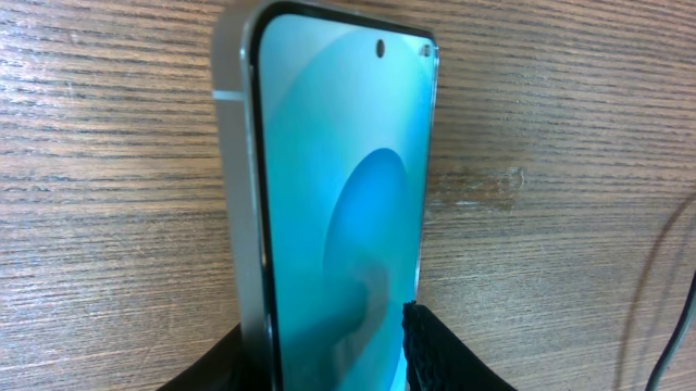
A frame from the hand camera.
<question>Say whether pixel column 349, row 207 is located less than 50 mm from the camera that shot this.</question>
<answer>no</answer>
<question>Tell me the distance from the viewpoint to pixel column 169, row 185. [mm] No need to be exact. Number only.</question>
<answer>95</answer>
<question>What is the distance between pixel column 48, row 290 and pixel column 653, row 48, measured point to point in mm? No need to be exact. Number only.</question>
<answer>207</answer>
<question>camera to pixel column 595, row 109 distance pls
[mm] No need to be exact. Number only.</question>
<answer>126</answer>
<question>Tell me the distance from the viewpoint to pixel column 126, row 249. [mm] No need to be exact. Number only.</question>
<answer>97</answer>
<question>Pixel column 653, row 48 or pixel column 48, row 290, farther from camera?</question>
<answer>pixel column 653, row 48</answer>
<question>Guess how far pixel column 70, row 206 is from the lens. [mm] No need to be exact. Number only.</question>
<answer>90</answer>
